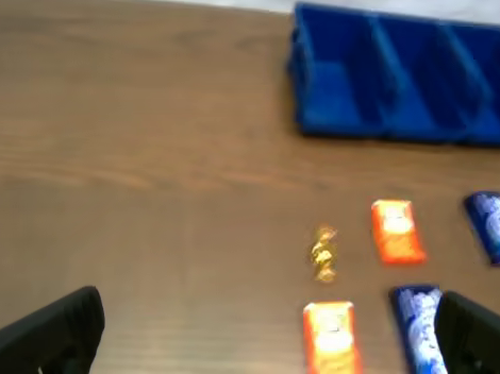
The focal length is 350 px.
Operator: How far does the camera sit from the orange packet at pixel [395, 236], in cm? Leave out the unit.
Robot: 33.5
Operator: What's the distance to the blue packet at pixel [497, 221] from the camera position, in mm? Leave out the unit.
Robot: 339
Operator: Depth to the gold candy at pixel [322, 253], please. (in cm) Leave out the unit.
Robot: 31.8
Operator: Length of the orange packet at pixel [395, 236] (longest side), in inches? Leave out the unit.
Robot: 2.6
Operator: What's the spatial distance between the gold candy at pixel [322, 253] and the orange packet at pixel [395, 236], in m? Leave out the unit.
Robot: 0.077
